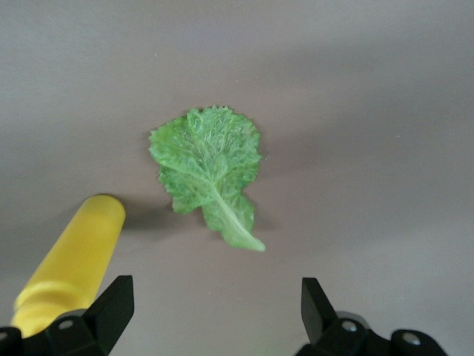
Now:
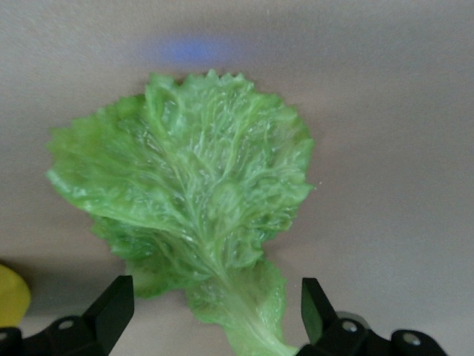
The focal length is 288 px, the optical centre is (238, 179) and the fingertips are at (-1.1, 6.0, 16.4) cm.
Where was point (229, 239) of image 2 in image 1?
[224, 183]
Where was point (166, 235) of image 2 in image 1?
[193, 181]
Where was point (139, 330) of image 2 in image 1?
[175, 240]
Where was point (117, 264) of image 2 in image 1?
[168, 199]
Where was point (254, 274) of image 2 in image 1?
[236, 203]
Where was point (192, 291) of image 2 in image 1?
[206, 208]
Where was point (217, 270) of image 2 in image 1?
[218, 196]
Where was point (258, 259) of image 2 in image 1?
[238, 195]
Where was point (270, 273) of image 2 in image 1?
[245, 203]
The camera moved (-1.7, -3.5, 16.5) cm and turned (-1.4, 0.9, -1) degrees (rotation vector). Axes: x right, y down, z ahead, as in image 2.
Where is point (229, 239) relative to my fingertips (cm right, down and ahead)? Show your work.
Same point in image 1: (224, 183)
Lens distortion: small
With the camera's turn undone = (224, 183) rotated by (1.4, -0.9, 1) degrees = (219, 176)
Disparity in y = 176 - 239 = -63 px
Pixels from centre = 176 - 179 = -3 px
Depth = (focal length * move down - pixels from centre * move ahead) / disparity = (288 * (-3.5) - (-3) * 16.5) / (-63) = (-1008 - (-49.5)) / (-63) = -958.5 / (-63) = 15.2 cm
Right of the camera = (x - centre x) * depth / focal length = (229 - 238) * 15.2 / 288 = -0.5 cm
Down from the camera = (y - centre y) * depth / focal length = (239 - 179) * 15.2 / 288 = 3.2 cm
From the fingertips = (right, down, depth) - fingertips = (-0.5, 3.2, 15.2) - (-1.1, 6.0, 16.4) = (0.6, -2.8, -1.2) cm
Would closing now pinch that exact spot? no
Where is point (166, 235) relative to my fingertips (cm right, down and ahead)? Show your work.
Same point in image 1: (193, 181)
Lens distortion: small
With the camera's turn undone = (193, 181) rotated by (1.4, -0.9, 1) degrees = (188, 173)
Disparity in y = 173 - 235 = -62 px
Pixels from centre = 173 - 179 = -6 px
Depth = (focal length * move down - pixels from centre * move ahead) / disparity = (288 * (-3.5) - (-6) * 16.5) / (-62) = (-1008 - (-99)) / (-62) = -909 / (-62) = 14.7 cm
Right of the camera = (x - centre x) * depth / focal length = (166 - 238) * 14.7 / 288 = -3.7 cm
Down from the camera = (y - centre y) * depth / focal length = (235 - 179) * 14.7 / 288 = 2.9 cm
From the fingertips = (right, down, depth) - fingertips = (-3.7, 2.9, 14.7) - (-1.1, 6.0, 16.4) = (-2.6, -3.1, -1.7) cm
Would closing now pinch that exact spot? no
